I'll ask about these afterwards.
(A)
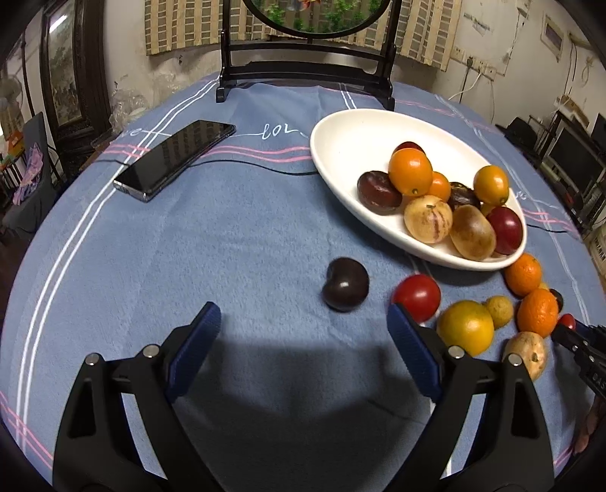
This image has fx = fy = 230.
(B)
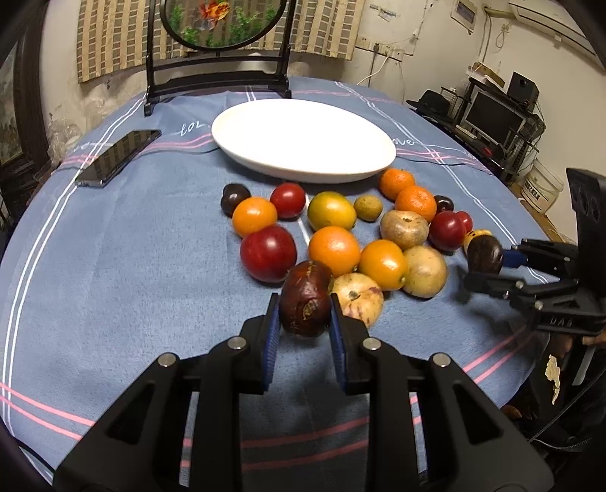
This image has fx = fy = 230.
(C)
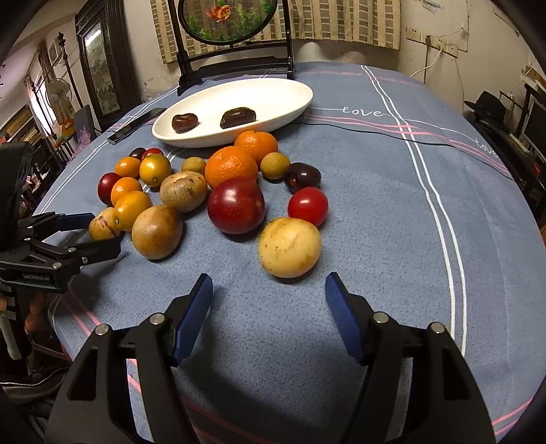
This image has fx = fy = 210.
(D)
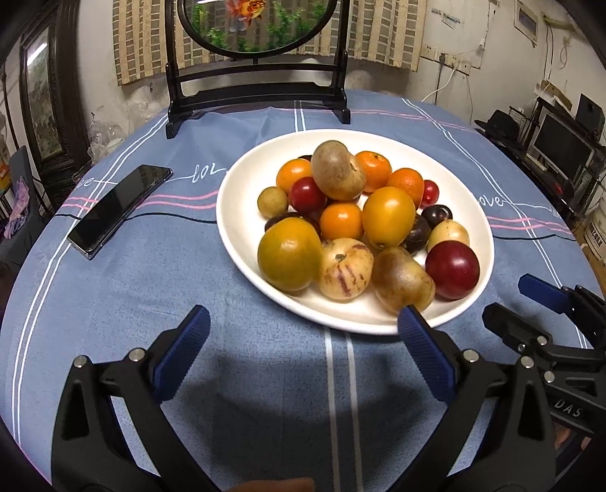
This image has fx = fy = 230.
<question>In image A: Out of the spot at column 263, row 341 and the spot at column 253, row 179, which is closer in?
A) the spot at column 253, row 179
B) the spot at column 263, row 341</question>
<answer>B</answer>
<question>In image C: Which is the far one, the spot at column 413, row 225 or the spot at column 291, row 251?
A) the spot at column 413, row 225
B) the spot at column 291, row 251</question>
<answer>A</answer>
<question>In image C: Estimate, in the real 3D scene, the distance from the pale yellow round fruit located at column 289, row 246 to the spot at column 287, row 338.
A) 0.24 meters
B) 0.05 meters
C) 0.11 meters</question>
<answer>B</answer>
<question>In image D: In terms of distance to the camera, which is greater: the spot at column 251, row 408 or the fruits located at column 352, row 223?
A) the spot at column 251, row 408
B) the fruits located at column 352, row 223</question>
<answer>B</answer>
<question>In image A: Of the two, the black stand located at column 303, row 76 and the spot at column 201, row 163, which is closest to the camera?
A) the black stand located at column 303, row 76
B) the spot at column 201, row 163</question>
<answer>B</answer>
